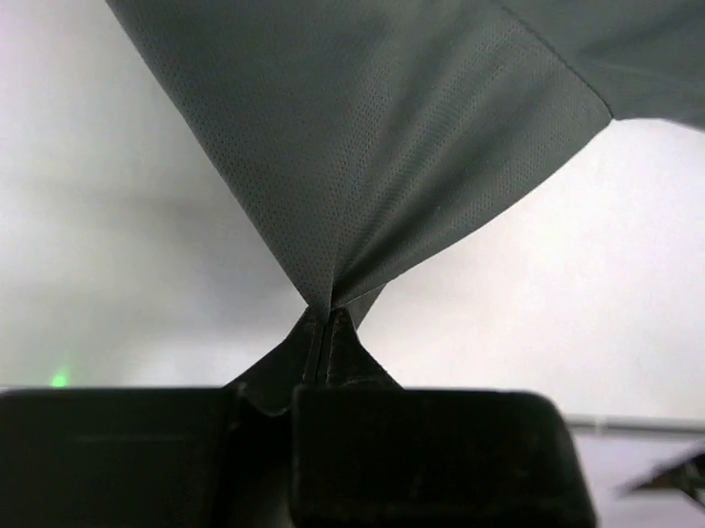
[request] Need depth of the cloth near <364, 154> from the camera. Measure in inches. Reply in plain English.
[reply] From the viewpoint of this photo, the cloth near <364, 154> is 6.2 in away.
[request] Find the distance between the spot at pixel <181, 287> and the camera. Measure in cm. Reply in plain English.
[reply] The z-distance from the camera to the spot at pixel <181, 287> is 18.7 cm.
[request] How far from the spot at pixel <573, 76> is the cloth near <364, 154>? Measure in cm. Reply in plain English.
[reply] The straight-line distance between the cloth near <364, 154> and the spot at pixel <573, 76> is 8.3 cm.
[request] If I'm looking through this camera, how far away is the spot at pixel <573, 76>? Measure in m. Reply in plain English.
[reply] Measured from the camera, the spot at pixel <573, 76> is 0.159 m away.
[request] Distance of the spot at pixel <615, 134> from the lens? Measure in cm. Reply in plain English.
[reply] Measured from the camera, the spot at pixel <615, 134> is 17.1 cm away.
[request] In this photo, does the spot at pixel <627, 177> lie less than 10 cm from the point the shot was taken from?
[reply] no
